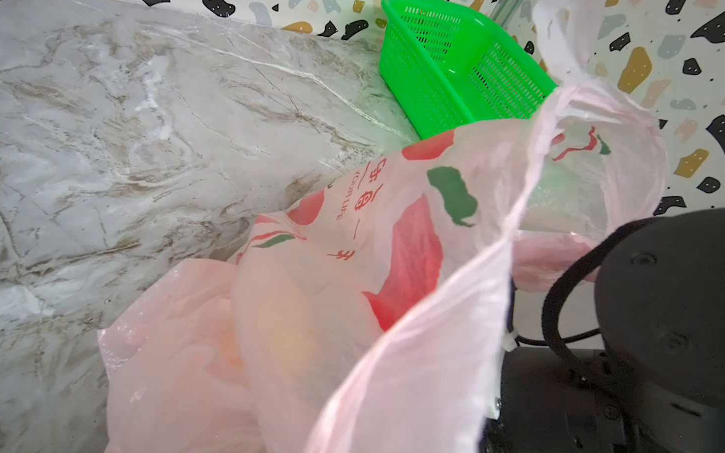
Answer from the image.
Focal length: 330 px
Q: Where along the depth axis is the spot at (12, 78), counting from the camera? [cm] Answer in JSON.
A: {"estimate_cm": 32.1}
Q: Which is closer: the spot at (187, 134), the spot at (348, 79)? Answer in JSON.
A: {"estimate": "spot at (187, 134)"}
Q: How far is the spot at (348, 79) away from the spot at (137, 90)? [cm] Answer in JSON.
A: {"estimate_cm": 31.0}
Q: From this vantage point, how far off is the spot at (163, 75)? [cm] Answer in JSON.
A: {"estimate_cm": 40.8}
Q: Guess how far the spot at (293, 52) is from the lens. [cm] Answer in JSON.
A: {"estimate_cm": 55.1}
